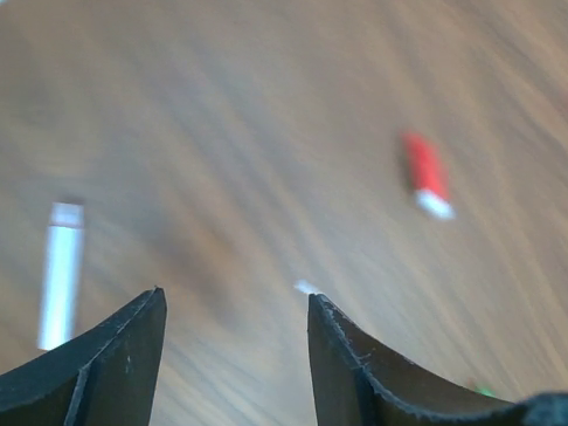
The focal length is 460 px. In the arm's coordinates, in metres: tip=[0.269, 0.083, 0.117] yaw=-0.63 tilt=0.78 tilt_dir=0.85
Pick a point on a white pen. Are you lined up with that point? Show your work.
White pen: pixel (63, 249)
Where the gripper would land if lowered vertically: (225, 262)
Gap right in the image ≈ -0.086 m
Gap up in the image ≈ 0.008 m
Image right, in the arm's axes = (cos(yaw), sin(yaw)) = (cos(-0.63), sin(-0.63)) = (0.808, -0.589)
Image up, in the arm's axes = (-sin(yaw), cos(yaw)) = (0.589, 0.808)
Move = gap right × image right + gap up × image up = -0.086 × (0.808, -0.589) + 0.008 × (0.589, 0.808) = (-0.065, 0.057) m
Goal = tip + move = (0.269, 0.083) + (-0.065, 0.057) = (0.204, 0.140) m
Distance to move = √((-0.065)² + 0.057²) = 0.086 m
Lined up (within 0.02 m)? 0.086 ≥ 0.02, so no
